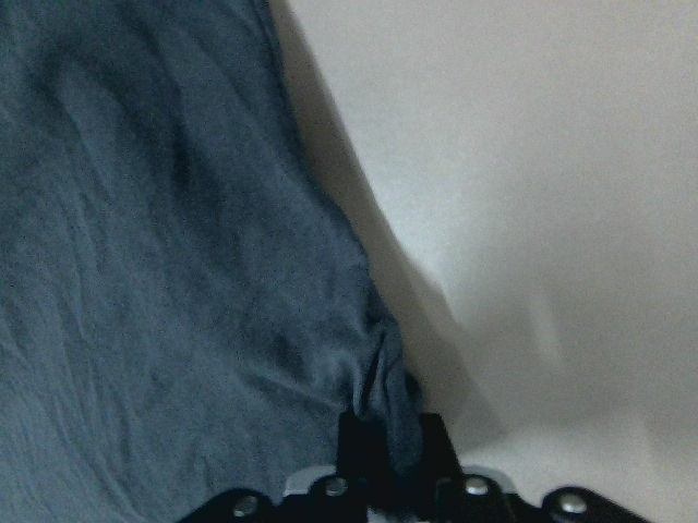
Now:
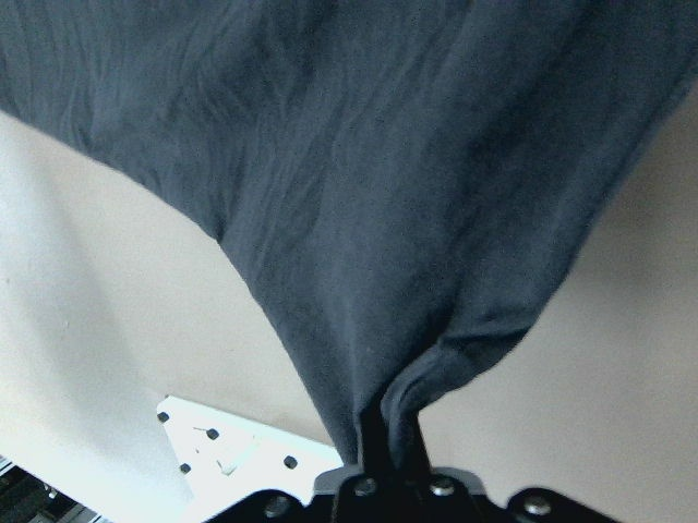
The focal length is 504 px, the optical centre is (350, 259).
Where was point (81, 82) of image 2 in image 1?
out of view
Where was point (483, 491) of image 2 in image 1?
on the gripper
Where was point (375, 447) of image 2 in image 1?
on the gripper
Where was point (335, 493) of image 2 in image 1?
on the gripper
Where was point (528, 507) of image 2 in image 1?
on the gripper
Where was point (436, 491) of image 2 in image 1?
on the gripper
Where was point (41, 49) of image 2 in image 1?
out of view
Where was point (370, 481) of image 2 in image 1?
on the gripper
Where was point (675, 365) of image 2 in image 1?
out of view
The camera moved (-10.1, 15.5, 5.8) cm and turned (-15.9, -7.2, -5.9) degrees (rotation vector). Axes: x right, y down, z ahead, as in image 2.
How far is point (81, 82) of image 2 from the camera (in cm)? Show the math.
Match in image 1: out of view, so can't triangulate
Depth ≈ 27.1 cm
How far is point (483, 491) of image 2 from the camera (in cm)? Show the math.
Match in image 1: it moves with the camera, so can't triangulate
Depth ≈ 10.7 cm
